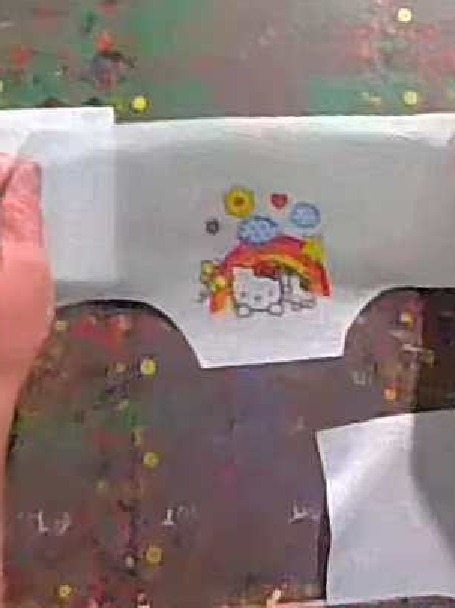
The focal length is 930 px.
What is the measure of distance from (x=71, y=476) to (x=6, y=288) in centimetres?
12.7

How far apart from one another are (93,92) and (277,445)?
0.843 ft

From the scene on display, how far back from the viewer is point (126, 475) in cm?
56.4

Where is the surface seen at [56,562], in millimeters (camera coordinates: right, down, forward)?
(-101, 153, 549)

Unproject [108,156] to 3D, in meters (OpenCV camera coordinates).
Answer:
(-0.073, -0.091, 0.600)

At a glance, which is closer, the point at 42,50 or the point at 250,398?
the point at 250,398

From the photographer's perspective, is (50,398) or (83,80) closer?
(50,398)

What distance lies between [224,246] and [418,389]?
150mm

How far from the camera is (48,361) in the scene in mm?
572

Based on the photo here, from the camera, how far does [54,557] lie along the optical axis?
0.550 m

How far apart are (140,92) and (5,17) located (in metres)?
0.102

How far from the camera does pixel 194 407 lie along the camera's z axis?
0.569 metres

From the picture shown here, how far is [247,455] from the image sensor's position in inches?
22.15

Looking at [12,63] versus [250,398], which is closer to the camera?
[250,398]

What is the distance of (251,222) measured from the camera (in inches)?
22.74

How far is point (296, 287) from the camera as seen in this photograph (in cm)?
58.0

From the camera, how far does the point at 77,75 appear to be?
2.052ft

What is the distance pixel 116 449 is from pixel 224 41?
275mm

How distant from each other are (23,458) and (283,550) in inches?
6.47

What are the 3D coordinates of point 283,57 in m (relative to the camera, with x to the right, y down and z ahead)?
(0.037, -0.160, 0.621)

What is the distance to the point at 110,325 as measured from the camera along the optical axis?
578 mm
